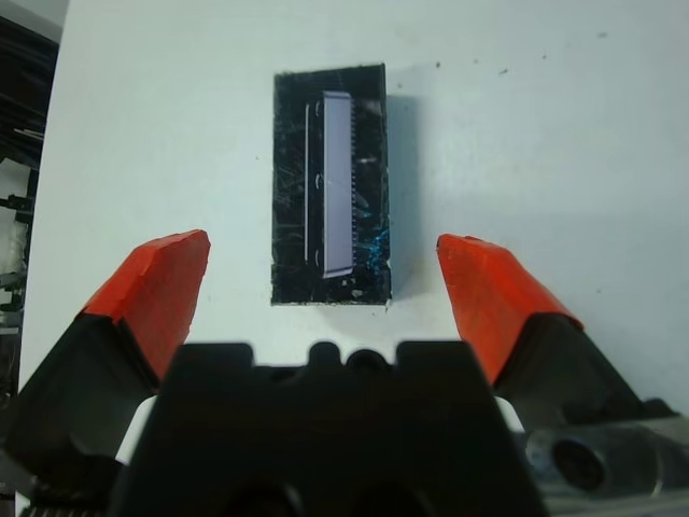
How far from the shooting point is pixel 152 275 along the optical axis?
0.285 feet

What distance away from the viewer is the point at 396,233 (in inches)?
6.62

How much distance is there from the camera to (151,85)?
13.03 inches

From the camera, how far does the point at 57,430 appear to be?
0.198ft

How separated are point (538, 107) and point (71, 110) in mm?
587

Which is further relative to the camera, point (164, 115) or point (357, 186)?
point (164, 115)

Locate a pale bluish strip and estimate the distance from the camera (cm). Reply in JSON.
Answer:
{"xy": [339, 181], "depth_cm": 15.6}

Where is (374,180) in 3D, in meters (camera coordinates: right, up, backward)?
(0.024, 0.043, -0.153)

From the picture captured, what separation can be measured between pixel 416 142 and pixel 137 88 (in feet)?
1.104

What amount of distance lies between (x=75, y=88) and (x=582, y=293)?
0.634 m

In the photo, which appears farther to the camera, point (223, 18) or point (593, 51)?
point (223, 18)

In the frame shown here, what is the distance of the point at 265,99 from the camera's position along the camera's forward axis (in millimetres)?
233

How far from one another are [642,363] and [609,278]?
0.032 metres

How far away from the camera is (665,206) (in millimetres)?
112

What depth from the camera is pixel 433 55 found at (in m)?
0.166

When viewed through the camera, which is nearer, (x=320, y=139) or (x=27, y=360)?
(x=320, y=139)

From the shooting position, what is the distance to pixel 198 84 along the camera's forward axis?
0.927 feet

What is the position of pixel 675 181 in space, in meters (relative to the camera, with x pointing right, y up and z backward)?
(0.125, 0.032, -0.110)
